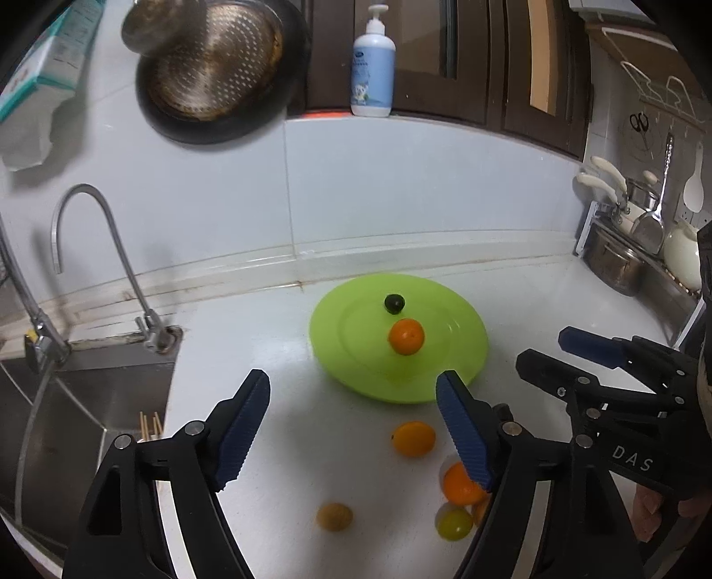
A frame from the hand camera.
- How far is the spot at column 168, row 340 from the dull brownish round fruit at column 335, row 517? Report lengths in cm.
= 32
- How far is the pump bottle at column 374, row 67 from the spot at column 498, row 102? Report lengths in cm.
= 28
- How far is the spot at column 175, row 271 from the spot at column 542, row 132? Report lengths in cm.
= 78
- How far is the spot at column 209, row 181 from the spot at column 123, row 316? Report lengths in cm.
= 28
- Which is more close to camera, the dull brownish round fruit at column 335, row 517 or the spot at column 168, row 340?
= dull brownish round fruit at column 335, row 517
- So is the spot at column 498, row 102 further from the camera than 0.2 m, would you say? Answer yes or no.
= Yes
